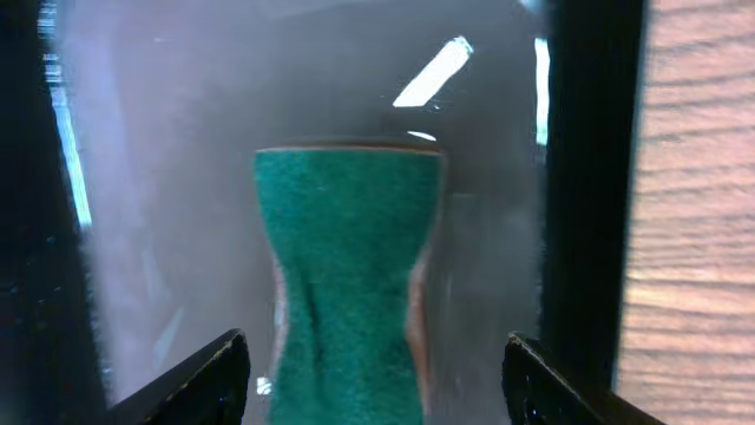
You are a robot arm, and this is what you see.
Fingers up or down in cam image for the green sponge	up
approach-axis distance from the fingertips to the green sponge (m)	0.03
